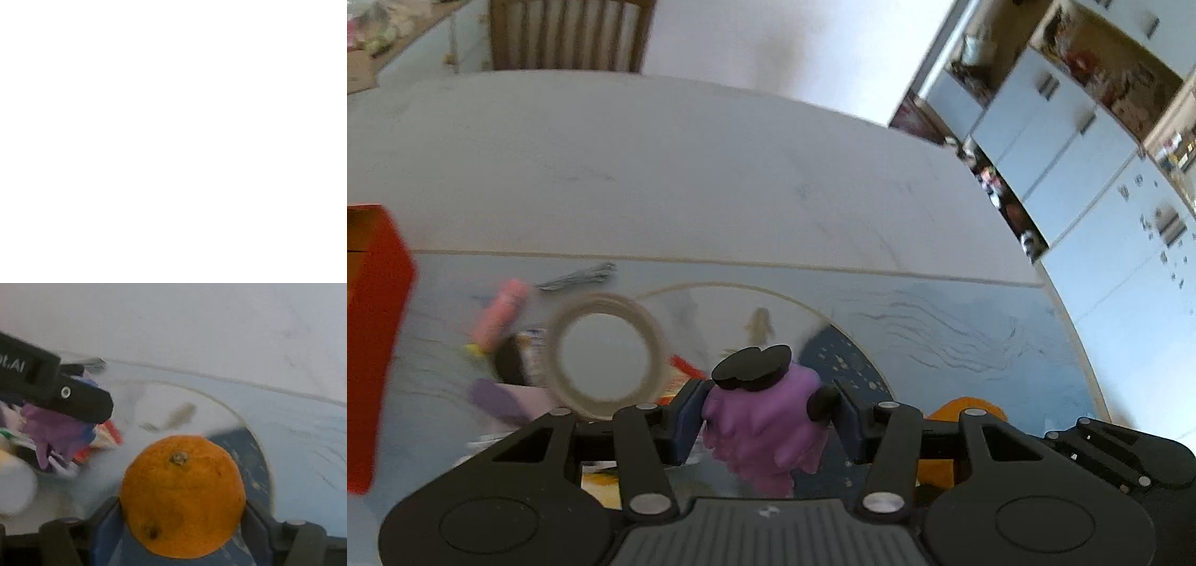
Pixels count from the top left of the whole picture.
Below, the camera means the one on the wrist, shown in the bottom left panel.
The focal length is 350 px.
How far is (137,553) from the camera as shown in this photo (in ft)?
0.753

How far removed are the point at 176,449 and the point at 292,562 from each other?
62 millimetres

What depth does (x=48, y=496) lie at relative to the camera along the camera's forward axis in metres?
0.269

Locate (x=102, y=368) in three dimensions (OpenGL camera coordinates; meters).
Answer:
(-0.075, 0.059, -0.373)

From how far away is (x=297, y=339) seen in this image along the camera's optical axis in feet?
1.226

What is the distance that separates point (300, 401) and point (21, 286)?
544mm

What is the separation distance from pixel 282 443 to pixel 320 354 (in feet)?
0.438

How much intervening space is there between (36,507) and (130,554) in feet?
0.290

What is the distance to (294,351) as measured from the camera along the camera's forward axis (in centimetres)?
35.9

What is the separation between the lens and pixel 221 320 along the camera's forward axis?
1.356 feet

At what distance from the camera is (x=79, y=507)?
260 mm

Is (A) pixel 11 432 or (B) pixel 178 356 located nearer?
(A) pixel 11 432

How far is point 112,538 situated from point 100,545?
0.013m

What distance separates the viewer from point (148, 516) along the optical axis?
11.9cm

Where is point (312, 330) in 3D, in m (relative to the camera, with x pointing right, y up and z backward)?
(0.160, 0.109, -0.383)

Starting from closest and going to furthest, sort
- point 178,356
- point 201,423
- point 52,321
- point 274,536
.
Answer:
point 274,536 < point 201,423 < point 178,356 < point 52,321

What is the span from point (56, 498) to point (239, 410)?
0.559ft

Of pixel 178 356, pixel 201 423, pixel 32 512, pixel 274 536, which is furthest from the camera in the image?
pixel 178 356

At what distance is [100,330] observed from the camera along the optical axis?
16.97 inches

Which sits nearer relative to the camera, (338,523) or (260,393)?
(338,523)

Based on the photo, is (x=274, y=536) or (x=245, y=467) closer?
(x=274, y=536)

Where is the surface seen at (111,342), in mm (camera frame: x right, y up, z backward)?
(-72, 95, -408)

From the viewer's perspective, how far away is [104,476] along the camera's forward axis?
27.8cm
